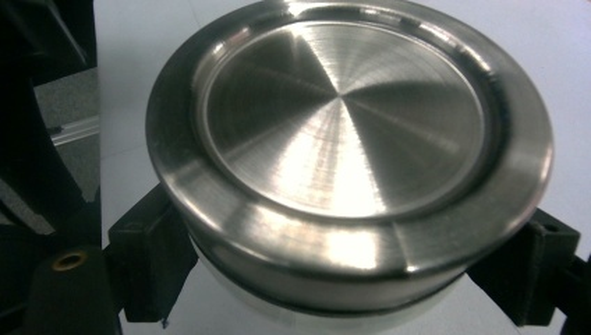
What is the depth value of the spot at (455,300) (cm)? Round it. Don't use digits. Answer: Sixteen centimetres.
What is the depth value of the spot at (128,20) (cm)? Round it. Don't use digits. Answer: Thirty-four centimetres.
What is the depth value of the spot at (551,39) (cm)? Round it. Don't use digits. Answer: Twenty-nine centimetres.
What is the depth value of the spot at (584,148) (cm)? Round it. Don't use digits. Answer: Twenty-one centimetres.
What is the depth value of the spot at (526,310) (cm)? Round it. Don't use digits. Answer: Seven centimetres.
